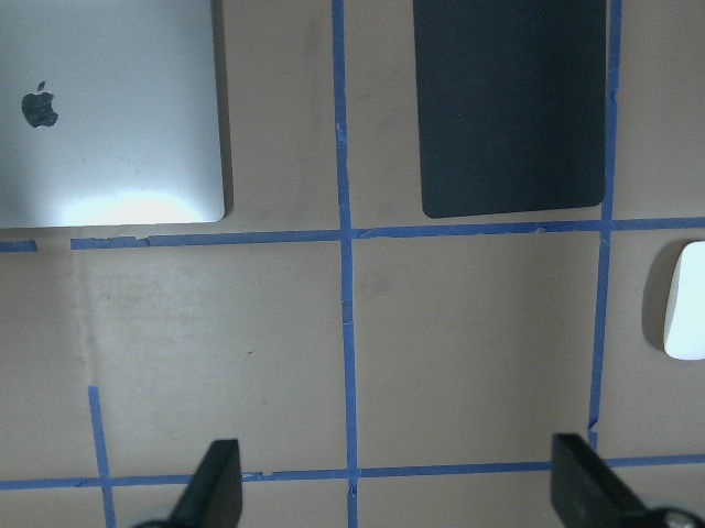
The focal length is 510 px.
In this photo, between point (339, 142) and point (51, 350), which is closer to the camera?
point (339, 142)

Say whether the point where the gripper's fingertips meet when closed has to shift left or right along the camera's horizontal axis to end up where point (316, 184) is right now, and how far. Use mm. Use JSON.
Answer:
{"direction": "left", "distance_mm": 46}

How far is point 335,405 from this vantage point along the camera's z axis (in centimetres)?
49.9

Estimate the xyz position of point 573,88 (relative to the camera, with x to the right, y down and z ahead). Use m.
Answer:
(0.190, -0.153, 0.445)

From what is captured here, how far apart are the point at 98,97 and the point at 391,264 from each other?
292mm

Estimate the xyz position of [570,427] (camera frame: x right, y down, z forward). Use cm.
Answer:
(21.3, 16.2, 50.6)

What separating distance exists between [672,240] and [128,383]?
20.88 inches

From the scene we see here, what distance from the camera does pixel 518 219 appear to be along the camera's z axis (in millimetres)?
467

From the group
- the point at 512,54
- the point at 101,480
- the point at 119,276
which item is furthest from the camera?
the point at 101,480

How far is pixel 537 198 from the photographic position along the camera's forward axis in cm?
46.3

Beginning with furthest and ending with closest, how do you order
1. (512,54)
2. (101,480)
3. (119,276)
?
(101,480) > (119,276) > (512,54)

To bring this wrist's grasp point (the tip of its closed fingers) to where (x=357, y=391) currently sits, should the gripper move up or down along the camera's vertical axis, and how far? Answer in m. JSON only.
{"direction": "down", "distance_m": 0.066}

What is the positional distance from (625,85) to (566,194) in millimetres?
105

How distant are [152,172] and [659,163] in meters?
0.451

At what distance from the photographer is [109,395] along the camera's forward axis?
0.494 m

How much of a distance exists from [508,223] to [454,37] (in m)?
0.169

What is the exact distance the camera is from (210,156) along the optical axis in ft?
1.464

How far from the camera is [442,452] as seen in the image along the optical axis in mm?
509

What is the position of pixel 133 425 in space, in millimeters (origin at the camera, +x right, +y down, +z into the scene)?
(-216, 158, 500)

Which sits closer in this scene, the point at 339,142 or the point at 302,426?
the point at 339,142

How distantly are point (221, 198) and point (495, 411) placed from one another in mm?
329

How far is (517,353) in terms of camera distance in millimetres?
491

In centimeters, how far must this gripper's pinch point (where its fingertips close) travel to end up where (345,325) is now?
32.4

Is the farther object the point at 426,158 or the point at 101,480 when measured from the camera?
the point at 101,480

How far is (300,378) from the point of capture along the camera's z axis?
49.3 centimetres

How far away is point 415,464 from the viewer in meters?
0.511

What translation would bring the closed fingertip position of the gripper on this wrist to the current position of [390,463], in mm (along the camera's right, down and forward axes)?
(24, 142, 351)
